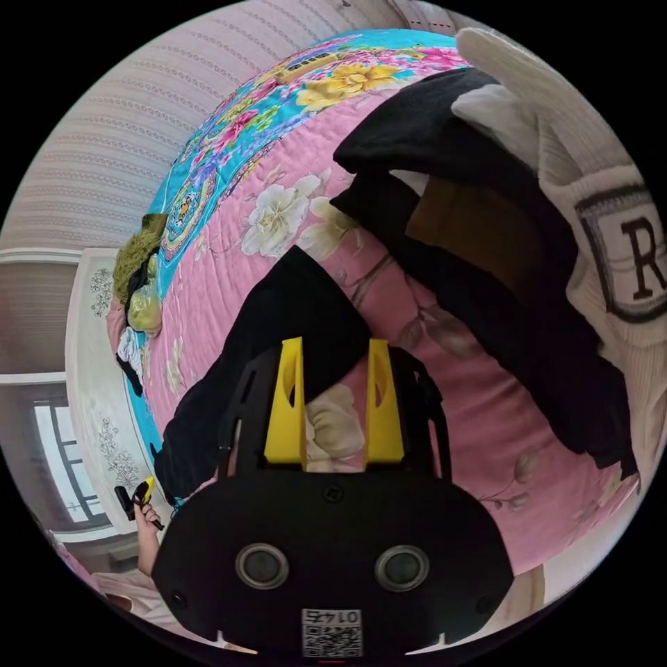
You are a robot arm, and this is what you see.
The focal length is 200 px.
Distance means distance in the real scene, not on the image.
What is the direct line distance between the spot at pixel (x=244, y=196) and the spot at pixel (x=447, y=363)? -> Estimated: 0.367 m.
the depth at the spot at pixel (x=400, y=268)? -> 0.152 m or so.
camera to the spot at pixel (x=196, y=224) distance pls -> About 0.341 m from the camera.
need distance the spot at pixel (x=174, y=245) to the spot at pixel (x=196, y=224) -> Somewhere around 0.129 m.
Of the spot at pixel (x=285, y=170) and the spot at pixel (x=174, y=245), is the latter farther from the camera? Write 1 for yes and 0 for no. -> 1
